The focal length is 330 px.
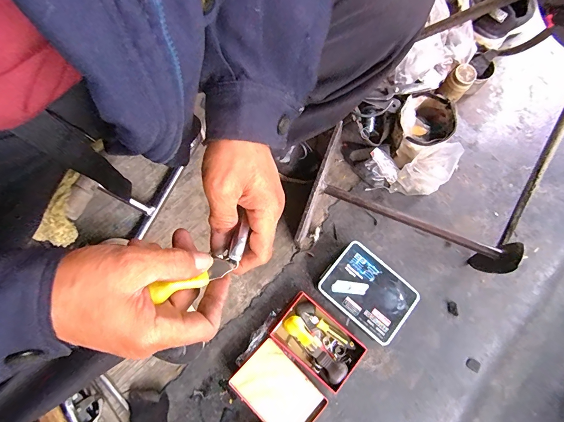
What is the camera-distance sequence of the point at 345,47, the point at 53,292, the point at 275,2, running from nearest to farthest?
the point at 53,292 → the point at 275,2 → the point at 345,47

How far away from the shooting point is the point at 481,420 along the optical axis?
57.3 cm

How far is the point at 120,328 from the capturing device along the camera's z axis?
213 mm

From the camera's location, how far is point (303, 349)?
596 millimetres

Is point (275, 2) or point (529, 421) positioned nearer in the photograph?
point (275, 2)

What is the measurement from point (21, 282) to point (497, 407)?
723mm

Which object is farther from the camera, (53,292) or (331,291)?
(331,291)

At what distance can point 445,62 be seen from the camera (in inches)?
24.37

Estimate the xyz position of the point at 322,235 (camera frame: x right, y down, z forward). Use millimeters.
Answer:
(81, 47, 647)

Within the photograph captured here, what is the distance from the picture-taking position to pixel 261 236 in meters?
0.288

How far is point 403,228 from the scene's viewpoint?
0.643m

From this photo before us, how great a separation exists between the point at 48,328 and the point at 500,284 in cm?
70.4

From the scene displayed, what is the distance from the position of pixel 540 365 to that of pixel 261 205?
650 mm

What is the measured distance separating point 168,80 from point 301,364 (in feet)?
1.704

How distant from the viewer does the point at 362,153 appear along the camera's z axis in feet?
2.137

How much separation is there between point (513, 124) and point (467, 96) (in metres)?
0.119

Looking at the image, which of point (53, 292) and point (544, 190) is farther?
point (544, 190)

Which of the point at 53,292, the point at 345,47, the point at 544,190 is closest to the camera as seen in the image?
the point at 53,292

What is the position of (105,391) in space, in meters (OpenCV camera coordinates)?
(-0.295, 0.304, 0.576)

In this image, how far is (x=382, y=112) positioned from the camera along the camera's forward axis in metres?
0.616

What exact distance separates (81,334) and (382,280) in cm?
48.4

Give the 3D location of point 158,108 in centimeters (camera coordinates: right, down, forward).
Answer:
(-7.4, -6.2, 20.1)

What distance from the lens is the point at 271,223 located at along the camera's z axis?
286mm
